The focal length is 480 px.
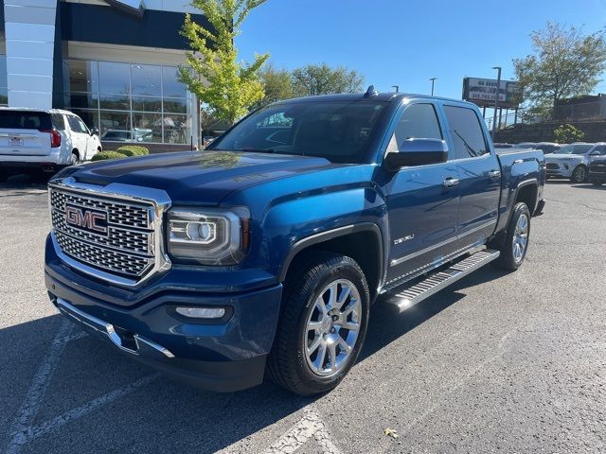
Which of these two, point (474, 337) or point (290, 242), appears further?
point (474, 337)

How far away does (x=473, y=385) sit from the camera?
3262 millimetres

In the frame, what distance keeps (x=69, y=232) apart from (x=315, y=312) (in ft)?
5.47

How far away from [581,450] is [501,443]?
1.38 feet

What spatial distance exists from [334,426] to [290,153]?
198 cm

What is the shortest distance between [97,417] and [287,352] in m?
1.19

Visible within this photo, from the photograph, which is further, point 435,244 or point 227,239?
point 435,244

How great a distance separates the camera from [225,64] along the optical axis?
15.8 m

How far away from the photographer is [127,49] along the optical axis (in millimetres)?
21656

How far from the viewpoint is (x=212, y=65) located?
15945 millimetres

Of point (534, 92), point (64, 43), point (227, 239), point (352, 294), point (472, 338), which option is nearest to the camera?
point (227, 239)

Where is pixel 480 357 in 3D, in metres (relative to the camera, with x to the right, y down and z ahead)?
(1.38, 1.01, 3.69)

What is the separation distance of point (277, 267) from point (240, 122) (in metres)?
2.67

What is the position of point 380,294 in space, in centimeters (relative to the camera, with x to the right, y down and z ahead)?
(58, 51, 356)

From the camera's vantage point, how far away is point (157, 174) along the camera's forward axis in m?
2.72

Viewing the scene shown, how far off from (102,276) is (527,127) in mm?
46188

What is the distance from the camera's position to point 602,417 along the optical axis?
2.91 m

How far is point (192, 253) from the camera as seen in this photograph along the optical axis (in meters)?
2.46

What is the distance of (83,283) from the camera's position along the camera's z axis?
2.86 metres

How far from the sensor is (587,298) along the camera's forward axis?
5.11 m

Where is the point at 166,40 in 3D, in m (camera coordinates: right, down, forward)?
(-5.75, -7.86, 20.03)

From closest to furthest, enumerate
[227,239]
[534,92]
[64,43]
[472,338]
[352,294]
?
1. [227,239]
2. [352,294]
3. [472,338]
4. [64,43]
5. [534,92]

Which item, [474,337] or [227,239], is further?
[474,337]
